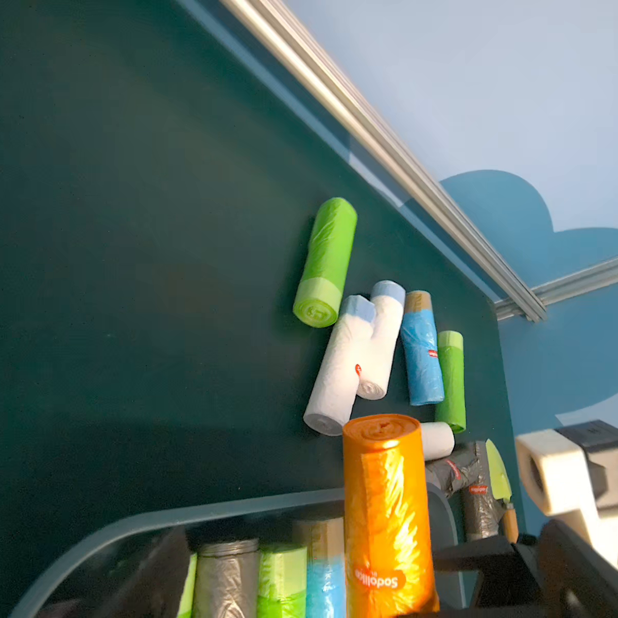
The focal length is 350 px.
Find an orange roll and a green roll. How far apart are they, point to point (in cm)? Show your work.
Orange roll: at (388, 531), depth ≈ 14.2 cm
Green roll: at (330, 245), depth ≈ 35.7 cm
Offset across the image ≈ 16.4 cm
Depth offset = 35.7 − 14.2 = 21.5 cm
Total distance = √(offset across the image² + depth offset²) = √(16.4² + 21.5²) = 27.0 cm
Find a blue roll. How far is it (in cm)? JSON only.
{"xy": [419, 336], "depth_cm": 45.2}
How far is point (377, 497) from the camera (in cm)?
14.3
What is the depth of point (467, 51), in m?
0.391
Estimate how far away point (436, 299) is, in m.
0.606
